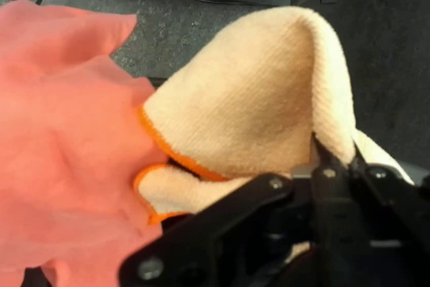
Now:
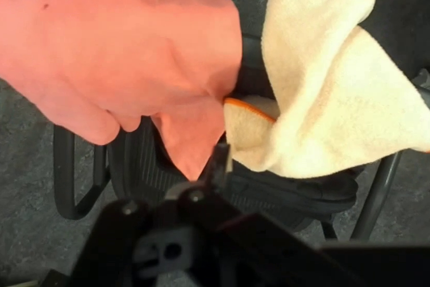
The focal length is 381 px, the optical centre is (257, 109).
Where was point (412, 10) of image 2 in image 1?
hidden
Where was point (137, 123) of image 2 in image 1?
[17, 281]
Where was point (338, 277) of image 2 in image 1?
on the gripper
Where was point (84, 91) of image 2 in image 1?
out of view
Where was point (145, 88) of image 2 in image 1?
[20, 219]
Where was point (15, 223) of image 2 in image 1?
out of view
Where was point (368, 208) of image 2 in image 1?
out of view
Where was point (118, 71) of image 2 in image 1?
out of view
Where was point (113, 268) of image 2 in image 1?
on the gripper
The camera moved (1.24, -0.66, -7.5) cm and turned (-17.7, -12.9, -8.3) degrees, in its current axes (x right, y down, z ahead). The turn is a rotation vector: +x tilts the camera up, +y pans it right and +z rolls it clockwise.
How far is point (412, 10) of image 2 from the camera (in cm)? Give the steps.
In image 1: hidden, so can't triangulate
Depth by eye ≈ 118.9 cm
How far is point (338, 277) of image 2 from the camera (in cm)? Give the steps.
In image 1: it moves with the camera, so can't triangulate
Depth by eye ≈ 7.4 cm
